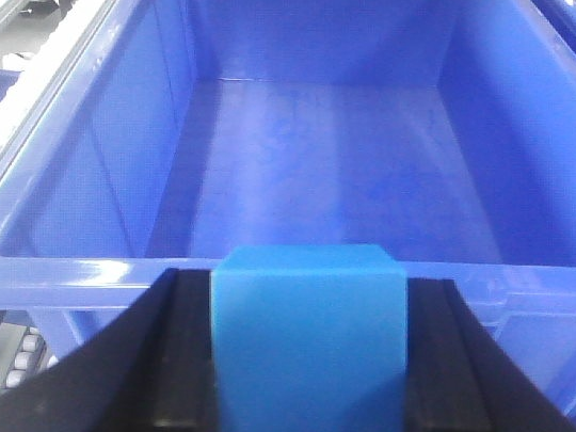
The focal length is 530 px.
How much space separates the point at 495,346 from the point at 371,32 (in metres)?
0.583

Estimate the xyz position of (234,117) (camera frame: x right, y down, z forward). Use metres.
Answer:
(-0.062, -0.114, 0.606)

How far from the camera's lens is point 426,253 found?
0.471 metres

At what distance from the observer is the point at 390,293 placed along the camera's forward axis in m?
0.091

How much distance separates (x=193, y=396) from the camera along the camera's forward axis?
0.269ft

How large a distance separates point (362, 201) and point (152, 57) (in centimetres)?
23.7

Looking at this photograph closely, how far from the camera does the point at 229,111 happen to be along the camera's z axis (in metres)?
0.614

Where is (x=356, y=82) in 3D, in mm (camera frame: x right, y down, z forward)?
(88, -171, 667)

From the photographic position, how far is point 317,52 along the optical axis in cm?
63.6

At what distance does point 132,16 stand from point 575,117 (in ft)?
1.104

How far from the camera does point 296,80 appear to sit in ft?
2.178

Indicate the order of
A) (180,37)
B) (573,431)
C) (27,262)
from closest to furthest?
(573,431)
(27,262)
(180,37)

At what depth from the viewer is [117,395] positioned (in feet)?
0.237

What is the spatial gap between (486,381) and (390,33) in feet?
1.961

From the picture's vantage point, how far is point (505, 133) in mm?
469

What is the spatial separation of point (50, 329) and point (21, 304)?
0.134 feet

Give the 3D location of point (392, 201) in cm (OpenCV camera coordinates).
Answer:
(10.3, -1.5, 51.9)

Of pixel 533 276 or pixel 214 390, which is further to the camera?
pixel 533 276

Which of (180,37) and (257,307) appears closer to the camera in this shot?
(257,307)

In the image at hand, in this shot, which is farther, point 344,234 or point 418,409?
point 344,234

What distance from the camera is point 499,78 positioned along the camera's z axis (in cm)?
48.2

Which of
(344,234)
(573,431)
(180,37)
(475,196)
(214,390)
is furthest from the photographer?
(180,37)

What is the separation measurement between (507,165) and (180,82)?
345 millimetres
